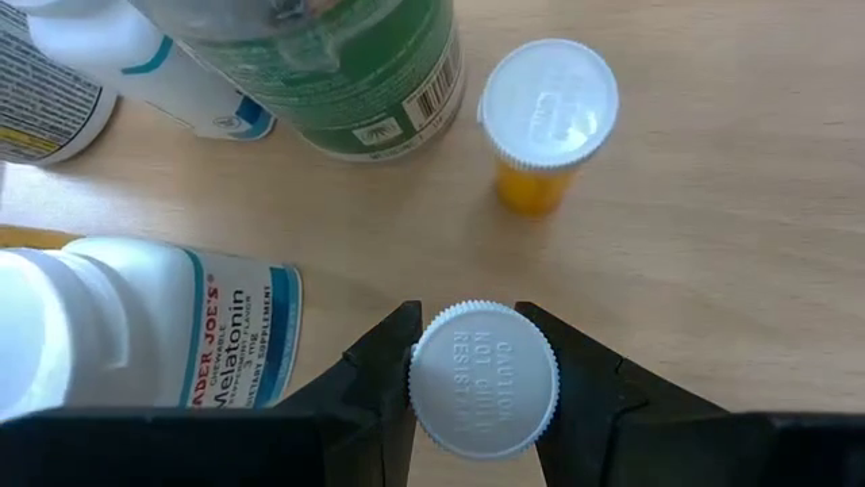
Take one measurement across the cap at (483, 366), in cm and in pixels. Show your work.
Physical span ≈ 2.6 cm
Edge pixels: (483, 302), (483, 459)
Span in the image = 459 - 302 = 157 px
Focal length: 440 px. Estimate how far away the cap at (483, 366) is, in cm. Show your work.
Depth = focal length * physical span / span in the image = 440 * 2.6 / 157 = 7.3 cm
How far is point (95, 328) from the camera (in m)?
0.077
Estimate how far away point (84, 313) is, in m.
0.076
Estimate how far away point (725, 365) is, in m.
0.129
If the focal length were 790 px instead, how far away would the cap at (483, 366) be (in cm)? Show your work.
Depth = focal length * physical span / span in the image = 790 * 2.6 / 157 = 13.1 cm
